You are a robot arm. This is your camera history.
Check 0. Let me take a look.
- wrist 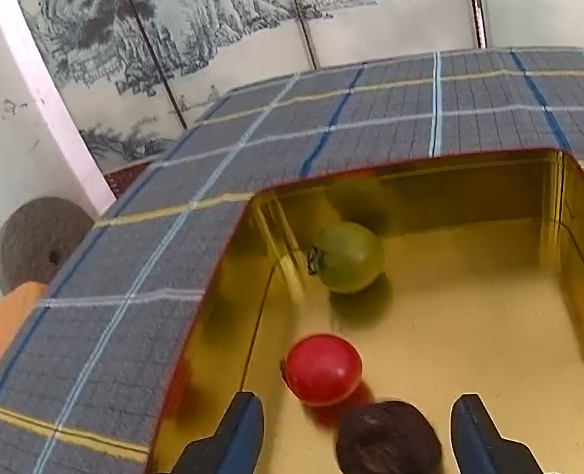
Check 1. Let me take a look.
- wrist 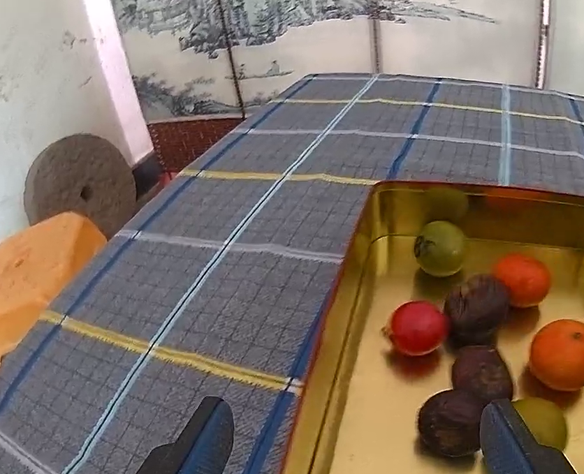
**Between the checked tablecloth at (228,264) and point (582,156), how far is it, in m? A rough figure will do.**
Roughly 0.37 meters

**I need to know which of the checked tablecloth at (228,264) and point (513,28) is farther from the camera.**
Point (513,28)

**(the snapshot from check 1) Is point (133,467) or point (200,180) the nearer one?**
Point (133,467)

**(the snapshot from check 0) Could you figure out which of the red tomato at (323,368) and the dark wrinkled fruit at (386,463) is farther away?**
The red tomato

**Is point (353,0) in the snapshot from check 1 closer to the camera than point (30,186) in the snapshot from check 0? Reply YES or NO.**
YES

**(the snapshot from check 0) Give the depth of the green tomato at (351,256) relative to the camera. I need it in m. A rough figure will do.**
Roughly 0.20 meters

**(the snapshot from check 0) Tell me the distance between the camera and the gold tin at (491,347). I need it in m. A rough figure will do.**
Roughly 0.17 meters

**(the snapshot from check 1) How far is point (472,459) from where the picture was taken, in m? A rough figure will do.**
Roughly 0.17 meters

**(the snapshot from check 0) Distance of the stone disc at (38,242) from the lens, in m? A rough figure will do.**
Roughly 1.35 meters

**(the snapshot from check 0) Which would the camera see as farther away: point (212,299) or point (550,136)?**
Point (550,136)

